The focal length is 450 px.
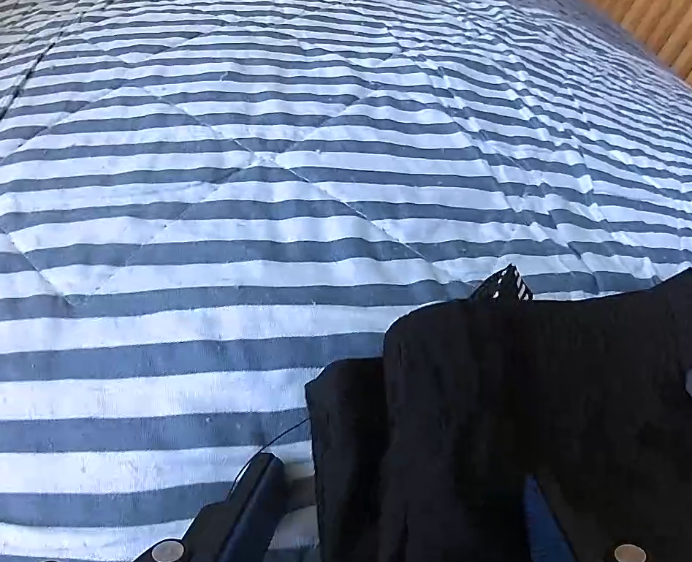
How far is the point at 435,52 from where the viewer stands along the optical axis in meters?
0.314

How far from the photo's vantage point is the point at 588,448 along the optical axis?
12.7 cm

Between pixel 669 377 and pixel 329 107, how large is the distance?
21.1cm

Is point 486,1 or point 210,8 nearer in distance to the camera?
point 210,8

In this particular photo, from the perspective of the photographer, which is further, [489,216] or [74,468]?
[489,216]

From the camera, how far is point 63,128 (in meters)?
0.187

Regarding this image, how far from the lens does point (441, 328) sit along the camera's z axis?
0.135 meters

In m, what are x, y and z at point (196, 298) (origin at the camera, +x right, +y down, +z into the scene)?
(-0.050, 0.005, 0.144)

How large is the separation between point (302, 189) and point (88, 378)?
11.0 cm

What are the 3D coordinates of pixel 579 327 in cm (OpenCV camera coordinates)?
(8.9, 1.6, 15.5)

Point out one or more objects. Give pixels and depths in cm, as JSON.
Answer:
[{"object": "striped quilt", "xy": [179, 173], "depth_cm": 17.9}]

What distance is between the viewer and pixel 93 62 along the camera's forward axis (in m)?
0.230

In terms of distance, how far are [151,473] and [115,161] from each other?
13.5 cm

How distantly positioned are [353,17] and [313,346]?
317 millimetres

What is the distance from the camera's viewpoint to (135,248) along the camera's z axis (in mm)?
152

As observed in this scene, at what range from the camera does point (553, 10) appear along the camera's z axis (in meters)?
0.658

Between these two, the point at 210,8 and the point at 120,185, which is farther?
the point at 210,8

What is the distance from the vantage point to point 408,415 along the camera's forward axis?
119 mm
